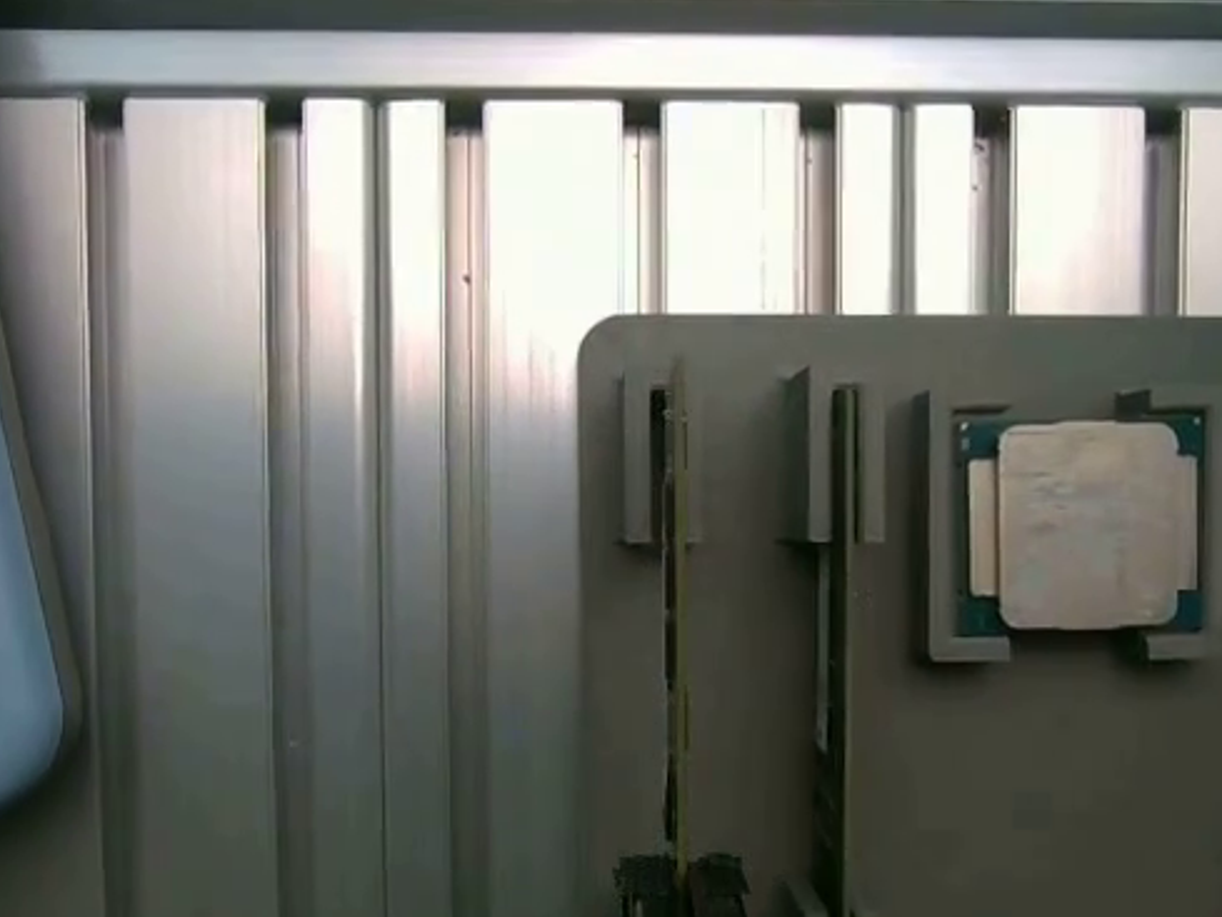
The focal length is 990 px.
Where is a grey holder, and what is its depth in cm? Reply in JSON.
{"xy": [1013, 825], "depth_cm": 22.1}
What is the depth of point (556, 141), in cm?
22.0
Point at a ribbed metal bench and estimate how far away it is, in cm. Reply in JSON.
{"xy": [216, 578], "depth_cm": 22.1}
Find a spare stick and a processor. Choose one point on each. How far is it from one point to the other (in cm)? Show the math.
Spare stick: at (835, 628), depth ~ 19.8 cm
Processor: at (1085, 525), depth ~ 20.4 cm
Difference in the image plane ~ 5.8 cm
Depth difference = 20.4 - 19.8 = 0.6 cm
Straight-line distance = sqrt(difference in the image plane**2 + depth difference**2) = sqrt(5.8**2 + 0.6**2) = 5.8 cm
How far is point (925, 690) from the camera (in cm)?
21.8
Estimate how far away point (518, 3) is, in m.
0.220
